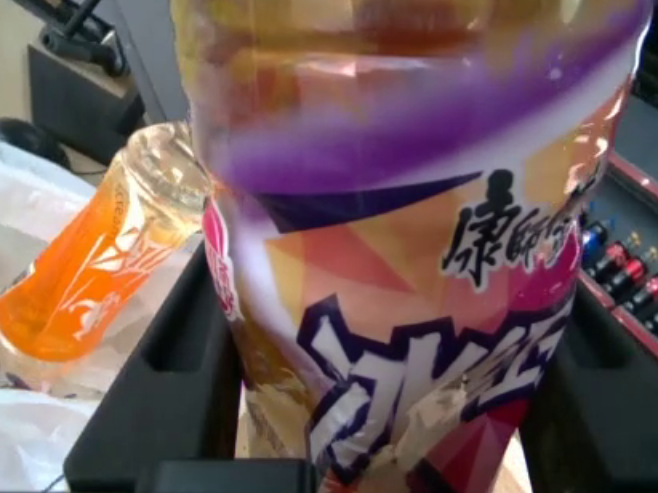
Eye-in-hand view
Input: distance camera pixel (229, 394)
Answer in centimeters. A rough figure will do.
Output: 9
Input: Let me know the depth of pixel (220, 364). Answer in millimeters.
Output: 83
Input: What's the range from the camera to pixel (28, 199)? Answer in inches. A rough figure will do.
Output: 14
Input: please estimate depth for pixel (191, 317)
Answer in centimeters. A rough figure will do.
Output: 9
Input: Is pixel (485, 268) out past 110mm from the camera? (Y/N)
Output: N
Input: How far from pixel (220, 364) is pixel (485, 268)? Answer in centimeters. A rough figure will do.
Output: 4
